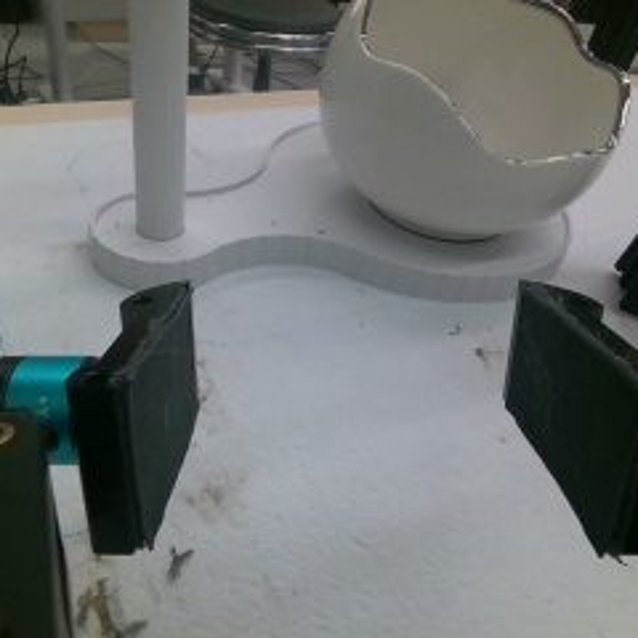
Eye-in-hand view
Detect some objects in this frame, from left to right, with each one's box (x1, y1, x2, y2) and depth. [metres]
white wavy base stand: [90, 125, 572, 303]; 0.281 m
white ceramic bowl: [322, 0, 630, 239]; 0.211 m

